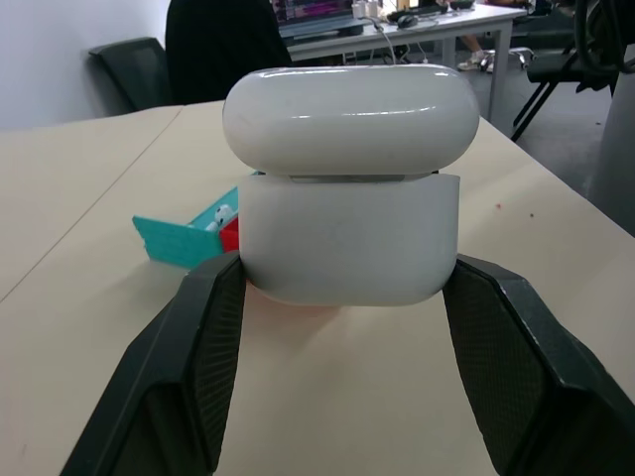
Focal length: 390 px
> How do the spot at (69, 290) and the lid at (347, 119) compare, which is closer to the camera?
lid at (347, 119)
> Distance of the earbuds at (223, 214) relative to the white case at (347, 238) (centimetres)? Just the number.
16.6
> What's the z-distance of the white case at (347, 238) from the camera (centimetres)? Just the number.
8.3
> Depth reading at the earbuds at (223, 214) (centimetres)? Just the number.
23.6
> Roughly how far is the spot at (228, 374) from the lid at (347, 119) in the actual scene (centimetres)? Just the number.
5.5
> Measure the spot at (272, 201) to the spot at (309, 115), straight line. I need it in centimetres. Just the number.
2.0
